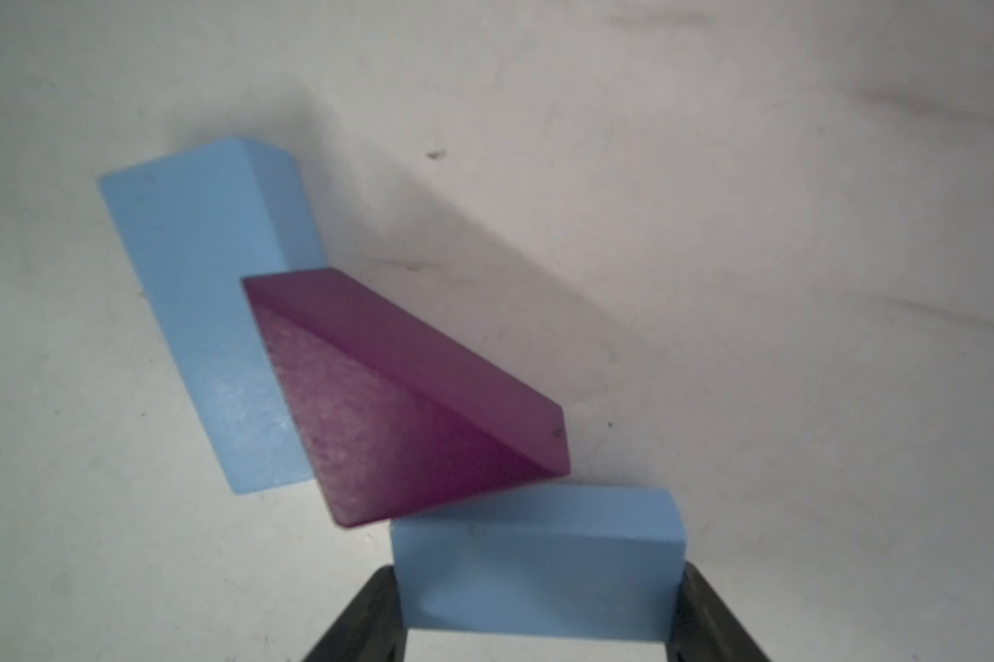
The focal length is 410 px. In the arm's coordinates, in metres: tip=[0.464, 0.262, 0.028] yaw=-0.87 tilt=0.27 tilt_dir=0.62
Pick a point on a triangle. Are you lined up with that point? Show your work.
Triangle: at (403, 403)
Where the gripper would land: (540, 588)
Error right in the image ≈ -0.023 m
Error up in the image ≈ 0.049 m
Image right, in the arm's axes = (cos(yaw), sin(yaw)) = (cos(-0.87), sin(-0.87)) = (0.645, -0.764)
Image up, in the arm's axes = (-sin(yaw), cos(yaw)) = (0.764, 0.645)
Move = error right * image right + error up * image up = -0.023 * (0.645, -0.764) + 0.049 * (0.764, 0.645) = (0.023, 0.049) m
Goal = tip + move = (0.464, 0.262) + (0.023, 0.049) = (0.487, 0.311) m
Length of the move = sqrt(0.023^2 + 0.049^2) = 0.054 m
Lined up (within 0.02 m)? 0.054 >= 0.02, so no
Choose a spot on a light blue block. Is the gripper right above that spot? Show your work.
Light blue block: at (539, 560)
Where the gripper would land: (540, 588)
Error right in the image ≈ 0.000 m
Error up in the image ≈ 0.013 m
Image right, in the arm's axes = (cos(yaw), sin(yaw)) = (cos(-0.87), sin(-0.87)) = (0.645, -0.764)
Image up, in the arm's axes = (-sin(yaw), cos(yaw)) = (0.764, 0.645)
Move = error right * image right + error up * image up = 0.000 * (0.645, -0.764) + 0.013 * (0.764, 0.645) = (0.010, 0.008) m
Goal = tip + move = (0.464, 0.262) + (0.010, 0.008) = (0.474, 0.270) m
Length of the move = sqrt(0.010^2 + 0.008^2) = 0.013 m
Lined up (within 0.02 m)? 0.013 < 0.02, so yes
